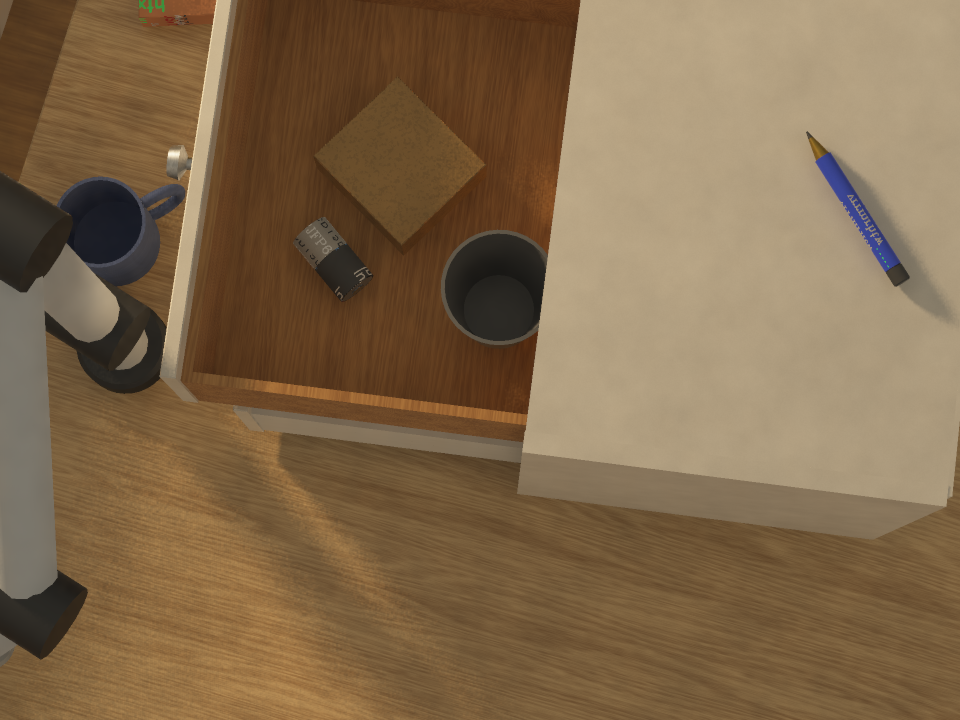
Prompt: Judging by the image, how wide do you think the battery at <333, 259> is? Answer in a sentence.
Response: It measures about 0.03 m.

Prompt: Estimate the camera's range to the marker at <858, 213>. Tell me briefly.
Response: Approximately 1.71 m.

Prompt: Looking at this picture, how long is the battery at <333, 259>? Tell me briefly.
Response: Around 0.06 m long.

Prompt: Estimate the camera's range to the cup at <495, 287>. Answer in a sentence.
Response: I'd estimate 1.86 m.

